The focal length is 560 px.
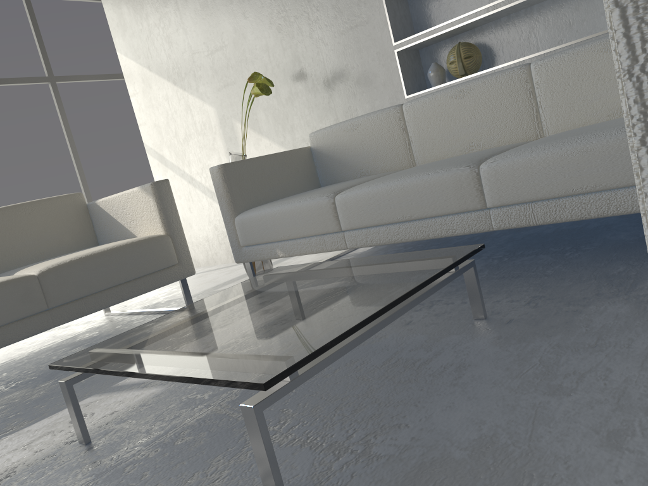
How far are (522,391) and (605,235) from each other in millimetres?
1174

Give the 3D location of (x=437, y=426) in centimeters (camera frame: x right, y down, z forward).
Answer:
(19, 31, 94)

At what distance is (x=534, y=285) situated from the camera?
1.58 m

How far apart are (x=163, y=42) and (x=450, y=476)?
3538 millimetres

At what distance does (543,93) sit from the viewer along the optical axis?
2.07 m

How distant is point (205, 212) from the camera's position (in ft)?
12.7

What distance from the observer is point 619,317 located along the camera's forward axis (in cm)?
120

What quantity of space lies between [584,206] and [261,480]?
43.9 inches

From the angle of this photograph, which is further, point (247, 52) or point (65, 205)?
point (247, 52)

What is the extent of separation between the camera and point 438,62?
9.07 ft

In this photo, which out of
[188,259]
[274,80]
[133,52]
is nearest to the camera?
[188,259]

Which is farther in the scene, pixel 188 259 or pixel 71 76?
pixel 71 76

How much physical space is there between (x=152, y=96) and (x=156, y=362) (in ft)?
10.6

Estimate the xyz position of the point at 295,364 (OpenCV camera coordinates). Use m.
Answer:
(-0.04, 0.18, 0.85)

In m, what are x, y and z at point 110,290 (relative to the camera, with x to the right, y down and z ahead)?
(-0.84, 0.19, 2.20)

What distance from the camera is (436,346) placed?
4.29ft

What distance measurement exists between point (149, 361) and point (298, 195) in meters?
1.36

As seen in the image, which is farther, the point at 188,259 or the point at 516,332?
the point at 188,259

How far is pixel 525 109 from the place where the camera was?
212 centimetres

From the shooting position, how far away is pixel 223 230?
12.4 ft

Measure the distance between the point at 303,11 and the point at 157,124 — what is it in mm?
1523

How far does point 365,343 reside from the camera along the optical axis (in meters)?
1.46

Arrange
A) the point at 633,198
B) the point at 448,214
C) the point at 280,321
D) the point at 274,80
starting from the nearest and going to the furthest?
1. the point at 280,321
2. the point at 633,198
3. the point at 448,214
4. the point at 274,80
